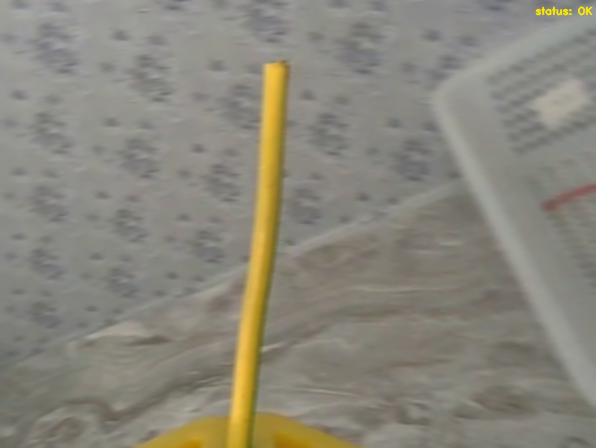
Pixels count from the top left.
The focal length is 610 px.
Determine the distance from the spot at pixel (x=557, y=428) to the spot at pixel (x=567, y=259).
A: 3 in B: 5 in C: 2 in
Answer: B: 5 in
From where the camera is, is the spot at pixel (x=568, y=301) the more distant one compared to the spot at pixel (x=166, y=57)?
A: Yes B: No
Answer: B: No
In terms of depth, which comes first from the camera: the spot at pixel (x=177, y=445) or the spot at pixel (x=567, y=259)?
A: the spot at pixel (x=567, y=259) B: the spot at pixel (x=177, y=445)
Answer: B: the spot at pixel (x=177, y=445)
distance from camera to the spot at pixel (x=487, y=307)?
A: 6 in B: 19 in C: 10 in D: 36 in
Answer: B: 19 in
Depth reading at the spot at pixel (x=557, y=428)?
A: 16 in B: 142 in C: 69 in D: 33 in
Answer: A: 16 in
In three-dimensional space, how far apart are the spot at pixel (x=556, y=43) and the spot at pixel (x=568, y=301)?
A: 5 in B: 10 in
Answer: B: 10 in
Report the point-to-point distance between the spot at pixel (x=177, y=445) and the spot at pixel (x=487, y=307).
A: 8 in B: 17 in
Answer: B: 17 in
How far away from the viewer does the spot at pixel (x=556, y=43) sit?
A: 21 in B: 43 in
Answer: A: 21 in
